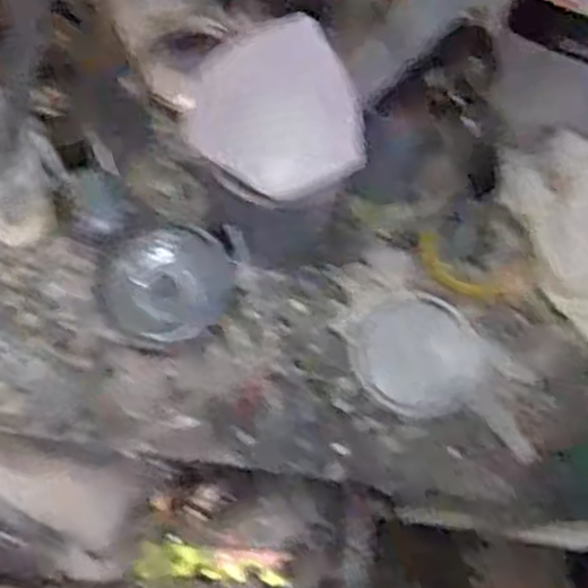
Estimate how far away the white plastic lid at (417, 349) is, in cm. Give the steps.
Endpoints: (348, 354), (486, 354)
Physical size ≈ 10.9 cm
Size in pixels = 486 - 348 = 138 px
Focal length ≈ 870 px
Distance from the camera = focal length × physical size / size in pixels = 870 × 10.9 / 138 = 68.7 cm
